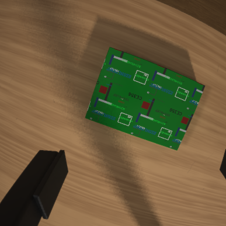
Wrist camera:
Ranking the box near (x=143, y=99) and point (x=121, y=173) by depth, the farther comes out as point (x=121, y=173).
Ranking point (x=67, y=0) and point (x=188, y=190) by depth, the farther comes out as point (x=188, y=190).
Ranking point (x=120, y=0) and point (x=92, y=157) by depth, the farther comes out as point (x=92, y=157).
The distance from the camera to point (x=174, y=209) is 32.0 centimetres.
The depth of point (x=103, y=129) is 29.4 centimetres.
